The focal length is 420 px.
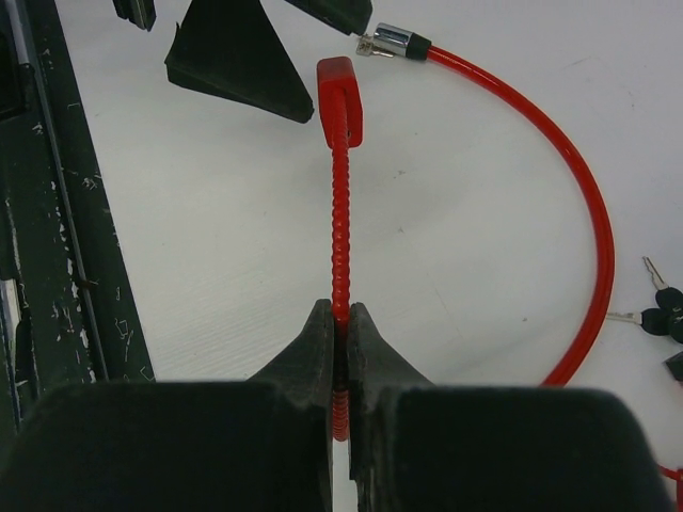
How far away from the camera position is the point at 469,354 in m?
0.334

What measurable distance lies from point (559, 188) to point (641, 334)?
14.5 centimetres

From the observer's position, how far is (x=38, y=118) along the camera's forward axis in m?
0.430

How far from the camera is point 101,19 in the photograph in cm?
48.5

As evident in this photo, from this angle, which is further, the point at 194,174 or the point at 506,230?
the point at 194,174

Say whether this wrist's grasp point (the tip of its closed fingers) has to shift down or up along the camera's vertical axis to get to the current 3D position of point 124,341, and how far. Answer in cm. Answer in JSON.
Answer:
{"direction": "down", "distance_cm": 5.2}

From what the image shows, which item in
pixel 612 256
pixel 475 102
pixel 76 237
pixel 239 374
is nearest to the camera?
pixel 239 374

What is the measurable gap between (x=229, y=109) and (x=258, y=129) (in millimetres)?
42

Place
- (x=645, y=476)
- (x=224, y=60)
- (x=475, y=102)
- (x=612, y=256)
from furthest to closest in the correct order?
(x=475, y=102) > (x=612, y=256) > (x=224, y=60) > (x=645, y=476)

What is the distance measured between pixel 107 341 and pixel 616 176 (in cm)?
49.0

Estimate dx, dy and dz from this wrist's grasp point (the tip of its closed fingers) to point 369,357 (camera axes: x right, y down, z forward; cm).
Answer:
(0.6, 0.3, -5.6)

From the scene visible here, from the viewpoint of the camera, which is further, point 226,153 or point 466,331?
point 226,153

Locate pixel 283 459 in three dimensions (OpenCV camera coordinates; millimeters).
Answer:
(-6, 20, 42)

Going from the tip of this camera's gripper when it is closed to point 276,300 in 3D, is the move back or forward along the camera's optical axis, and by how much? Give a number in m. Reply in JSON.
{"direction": "forward", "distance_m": 0.205}

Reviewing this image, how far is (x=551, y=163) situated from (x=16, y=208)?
1.679ft

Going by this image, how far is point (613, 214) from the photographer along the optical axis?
14.94 inches

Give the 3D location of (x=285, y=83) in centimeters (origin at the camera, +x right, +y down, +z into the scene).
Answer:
(-3.2, -9.4, 22.1)

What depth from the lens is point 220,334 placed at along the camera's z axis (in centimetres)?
34.4

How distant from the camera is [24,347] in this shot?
340mm

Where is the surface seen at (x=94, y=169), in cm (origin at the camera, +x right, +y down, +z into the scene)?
(-25.1, -9.2, 41.4)

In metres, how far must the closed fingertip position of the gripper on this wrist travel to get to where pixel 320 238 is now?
0.229

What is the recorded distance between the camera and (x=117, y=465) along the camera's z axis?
0.101 feet

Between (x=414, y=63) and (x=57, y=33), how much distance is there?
1.365 feet

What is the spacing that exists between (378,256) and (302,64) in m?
0.238

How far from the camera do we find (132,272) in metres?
0.366

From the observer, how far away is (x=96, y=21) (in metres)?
0.484

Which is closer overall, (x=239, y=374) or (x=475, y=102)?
(x=239, y=374)
